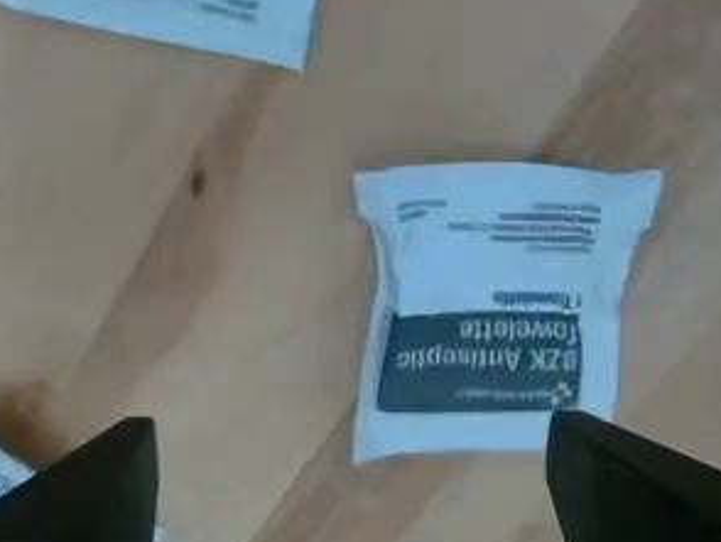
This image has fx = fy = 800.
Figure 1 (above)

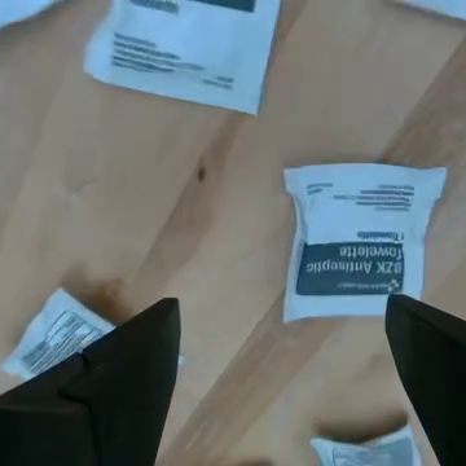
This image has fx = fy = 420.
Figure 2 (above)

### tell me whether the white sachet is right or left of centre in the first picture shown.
right

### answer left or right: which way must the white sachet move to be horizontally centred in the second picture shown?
left

